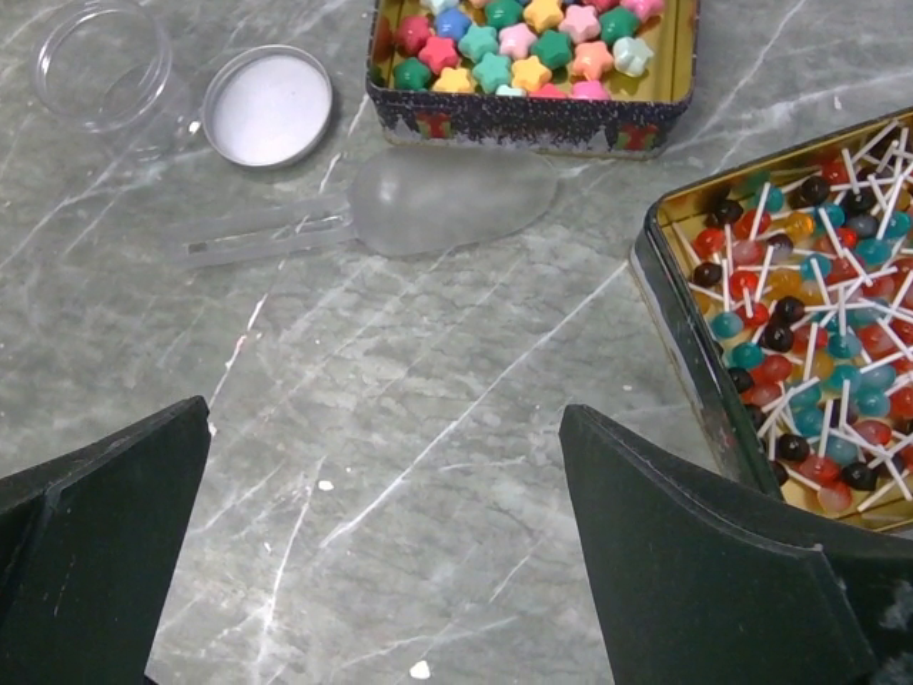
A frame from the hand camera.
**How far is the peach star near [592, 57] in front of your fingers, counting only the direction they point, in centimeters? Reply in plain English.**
Along the tool axis, the peach star near [592, 57] sits beyond the tool tip by 27.2cm.

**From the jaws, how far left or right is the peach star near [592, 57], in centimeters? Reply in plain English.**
Taken left-right from the claw, the peach star near [592, 57] is located 11.3cm to the right.

